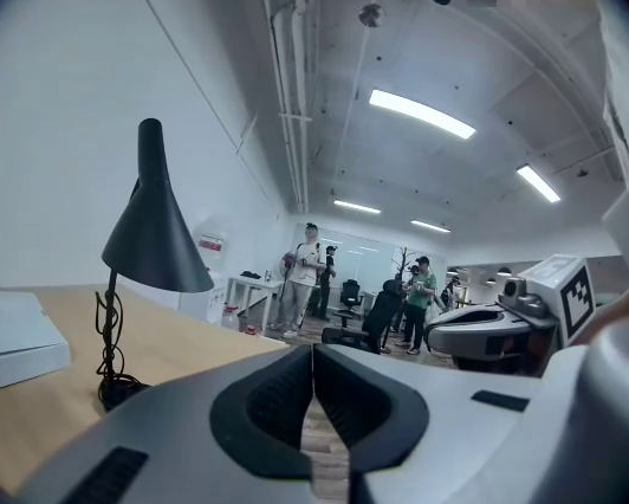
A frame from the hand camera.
lamp pixel: (155, 244)
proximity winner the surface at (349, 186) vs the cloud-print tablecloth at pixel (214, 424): not found
the surface at (183, 272) distance from the surface at (370, 126): 12 ft
depth to the surface at (371, 181): 15 ft
